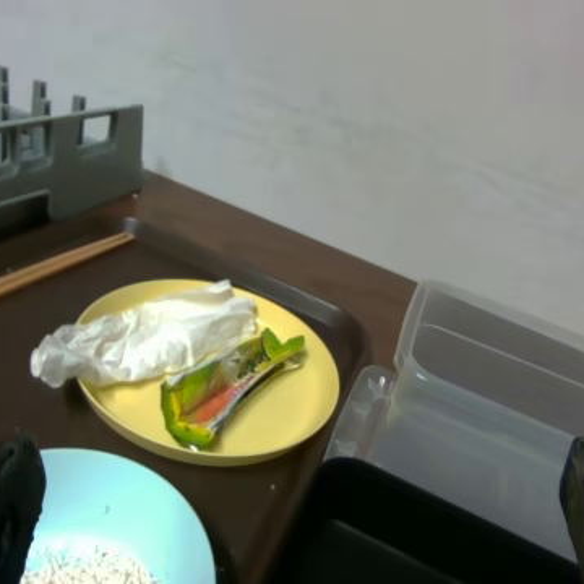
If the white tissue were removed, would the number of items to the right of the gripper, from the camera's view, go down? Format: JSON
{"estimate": "no"}

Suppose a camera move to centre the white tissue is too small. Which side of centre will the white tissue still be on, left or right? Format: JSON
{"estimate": "left"}

